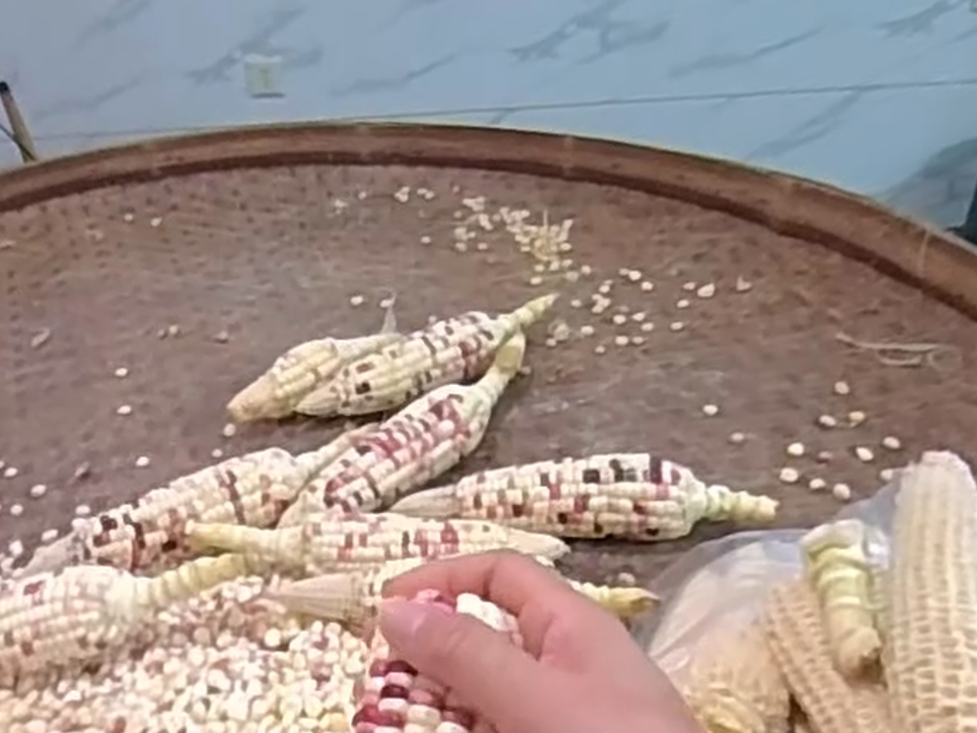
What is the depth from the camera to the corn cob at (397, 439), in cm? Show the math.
Opposite edges: (278, 524), (520, 369)
Real size parallel to the image plane ≈ 20.1 cm
Apparent size = √((520 - 278)² + (524 - 369)²) = 287 px
Focal length ≈ 970 px
Distance = focal length · real size / apparent size = 970 · 20.1 / 287 = 67.9 cm
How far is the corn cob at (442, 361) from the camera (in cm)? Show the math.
Opposite edges: (294, 409), (543, 315)
Real size parallel to the image plane ≈ 21.0 cm
Apparent size = √((543 - 294)² + (409 - 315)²) = 266 px
Distance = focal length · real size / apparent size = 970 · 21.0 / 266 = 76.6 cm
